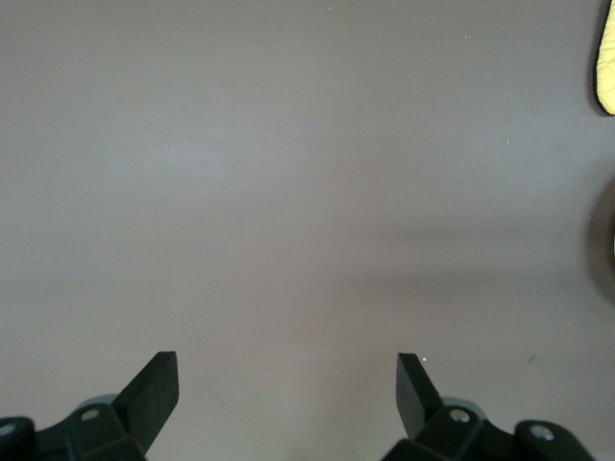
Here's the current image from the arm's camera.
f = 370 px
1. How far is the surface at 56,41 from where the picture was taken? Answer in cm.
approximately 61.0 centimetres
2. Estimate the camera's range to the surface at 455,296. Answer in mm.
approximately 643 millimetres
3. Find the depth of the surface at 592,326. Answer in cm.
approximately 64.1 centimetres
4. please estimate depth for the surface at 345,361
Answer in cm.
approximately 66.6 centimetres
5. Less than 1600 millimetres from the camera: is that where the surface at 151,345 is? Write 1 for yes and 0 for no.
1
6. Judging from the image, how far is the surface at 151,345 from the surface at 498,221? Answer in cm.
approximately 64.8 centimetres
